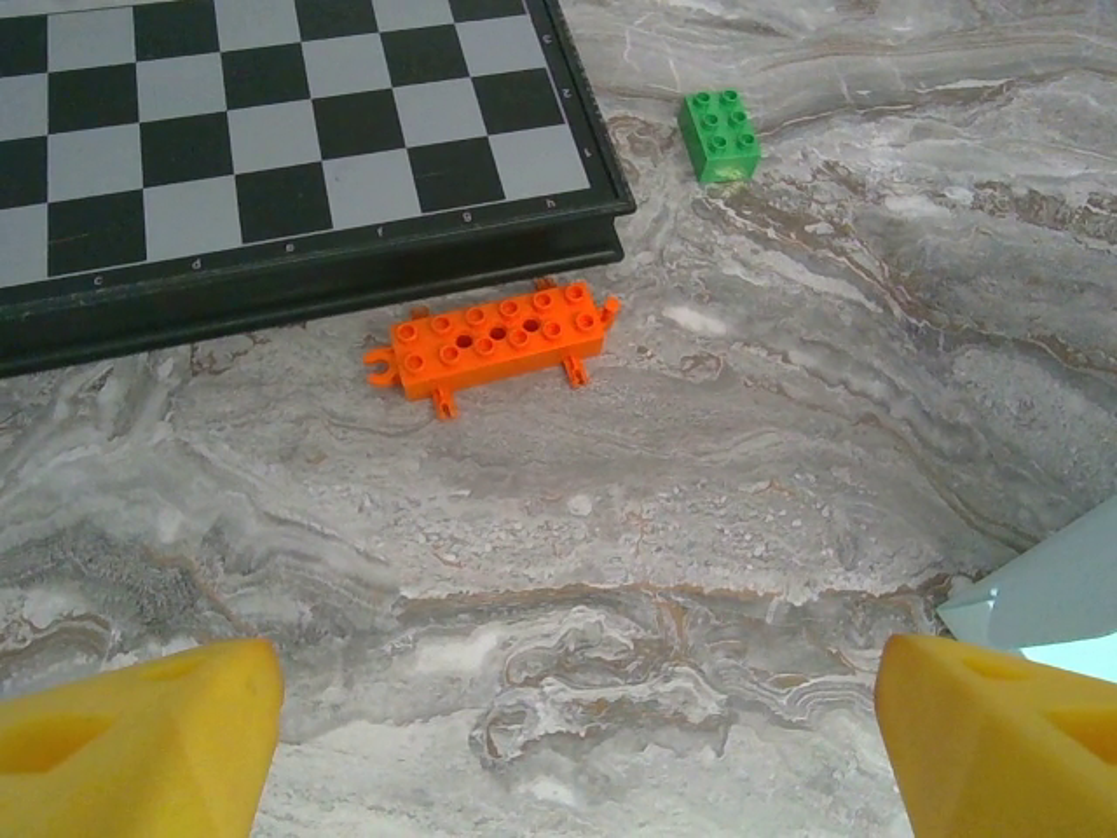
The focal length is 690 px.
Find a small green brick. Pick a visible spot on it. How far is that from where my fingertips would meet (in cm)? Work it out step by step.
Where the fingertips would meet: pixel (576, 677), depth ≈ 9.3 cm
Small green brick: pixel (723, 147), depth ≈ 36.7 cm
Forward = object depth - fingertip depth = 36.7 - 9.3 = 27.4 cm
Right of the fingertips ≈ 8.3 cm
Down from the fingertips ≈ -18.2 cm
Total distance = √(forward² + right² + down²) = √(27.4² + 8.3² + (-18.2)²) = 33.9 cm
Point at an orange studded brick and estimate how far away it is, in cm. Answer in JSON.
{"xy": [447, 353], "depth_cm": 31.3}
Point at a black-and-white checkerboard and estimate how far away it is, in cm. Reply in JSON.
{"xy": [180, 131], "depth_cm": 32.2}
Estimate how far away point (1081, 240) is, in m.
0.391
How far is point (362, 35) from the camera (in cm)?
35.3
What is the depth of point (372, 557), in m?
0.294
